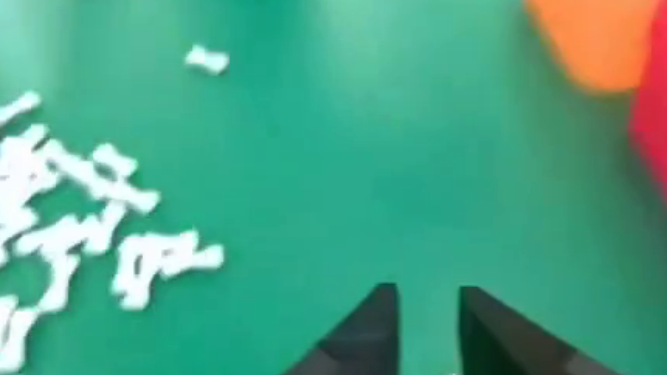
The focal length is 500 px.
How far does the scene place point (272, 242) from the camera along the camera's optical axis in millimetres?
222

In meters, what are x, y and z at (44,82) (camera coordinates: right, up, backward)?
(-0.169, 0.061, -0.316)

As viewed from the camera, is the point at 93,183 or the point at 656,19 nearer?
the point at 656,19

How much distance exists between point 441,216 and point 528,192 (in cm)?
4.1

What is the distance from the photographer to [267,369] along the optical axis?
67 millimetres

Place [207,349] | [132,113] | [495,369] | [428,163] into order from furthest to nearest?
1. [132,113]
2. [428,163]
3. [207,349]
4. [495,369]

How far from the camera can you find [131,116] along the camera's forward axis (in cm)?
28.8

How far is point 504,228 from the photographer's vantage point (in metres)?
0.209

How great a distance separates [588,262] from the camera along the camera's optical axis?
19.3cm

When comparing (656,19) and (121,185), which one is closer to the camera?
(656,19)

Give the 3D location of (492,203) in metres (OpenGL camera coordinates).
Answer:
(0.071, -0.007, -0.218)

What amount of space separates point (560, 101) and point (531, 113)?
18 millimetres

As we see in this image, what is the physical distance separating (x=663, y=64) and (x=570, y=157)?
54 mm

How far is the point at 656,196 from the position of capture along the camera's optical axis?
8.16 inches

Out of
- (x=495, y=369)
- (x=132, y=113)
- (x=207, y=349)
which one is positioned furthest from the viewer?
(x=132, y=113)

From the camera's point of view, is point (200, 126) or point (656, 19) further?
point (200, 126)

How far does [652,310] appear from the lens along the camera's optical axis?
176 millimetres

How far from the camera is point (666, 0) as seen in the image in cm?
19.7

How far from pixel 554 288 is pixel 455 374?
0.174 feet

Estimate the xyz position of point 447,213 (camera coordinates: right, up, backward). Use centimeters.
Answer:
(5.1, -1.1, -21.8)

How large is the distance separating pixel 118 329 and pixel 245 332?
0.171 feet

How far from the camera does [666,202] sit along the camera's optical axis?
20.5 cm

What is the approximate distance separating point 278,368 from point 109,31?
332 millimetres
